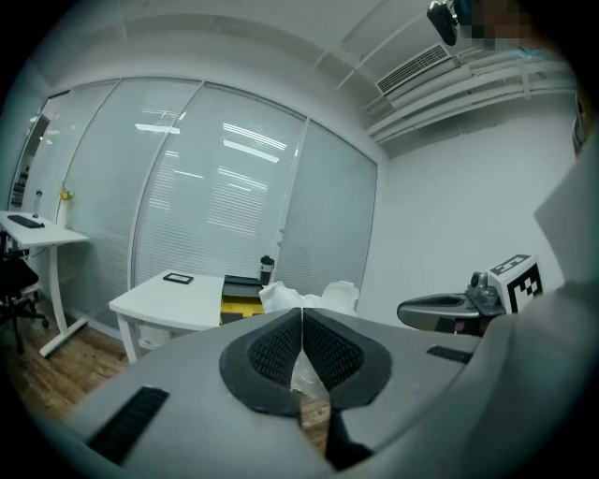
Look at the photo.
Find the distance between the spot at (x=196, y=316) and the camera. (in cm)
~38.8 cm
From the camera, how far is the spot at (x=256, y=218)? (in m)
~0.990 m
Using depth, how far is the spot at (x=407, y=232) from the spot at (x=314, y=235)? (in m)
~0.946 m
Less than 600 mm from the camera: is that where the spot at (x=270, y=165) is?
no
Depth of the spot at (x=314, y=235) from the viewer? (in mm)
~1208 mm
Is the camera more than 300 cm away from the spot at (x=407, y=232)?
no
